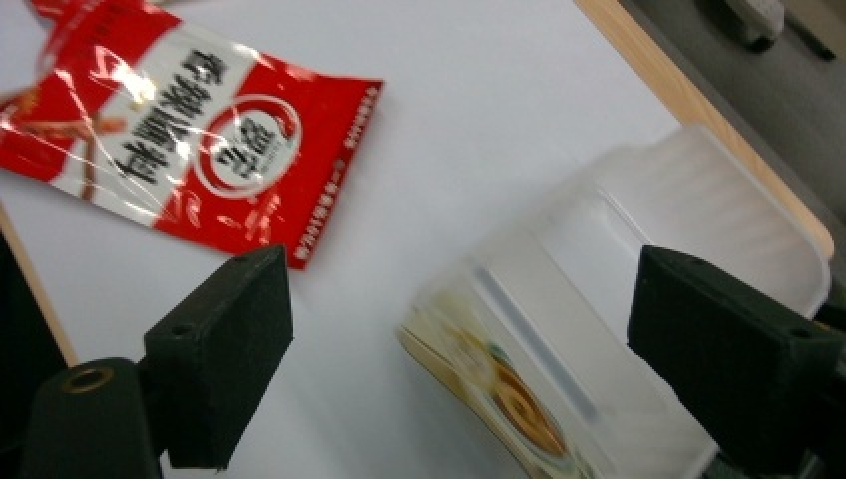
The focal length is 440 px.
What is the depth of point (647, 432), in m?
0.282
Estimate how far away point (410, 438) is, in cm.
25.2
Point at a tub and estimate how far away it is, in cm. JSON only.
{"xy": [681, 228], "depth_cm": 32.8}
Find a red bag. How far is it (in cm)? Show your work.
Location: (188, 130)
Edges: (40, 78), (342, 180)
Span in the image = √((342 - 40)² + (180 - 78)²) = 319 px
True span ≈ 19.3 cm
Depth = focal length × true span / span in the image = 440 × 19.3 / 319 = 26.6 cm
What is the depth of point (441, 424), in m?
0.259
